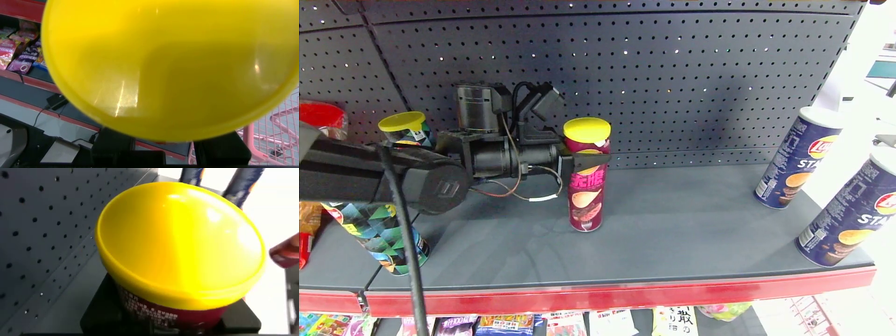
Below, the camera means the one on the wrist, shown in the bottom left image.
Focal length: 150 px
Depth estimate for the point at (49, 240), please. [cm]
21 centimetres

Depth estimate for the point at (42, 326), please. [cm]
23 centimetres

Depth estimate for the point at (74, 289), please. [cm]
27 centimetres

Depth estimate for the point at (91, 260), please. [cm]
31 centimetres

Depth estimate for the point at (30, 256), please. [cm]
19 centimetres

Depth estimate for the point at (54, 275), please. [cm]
24 centimetres

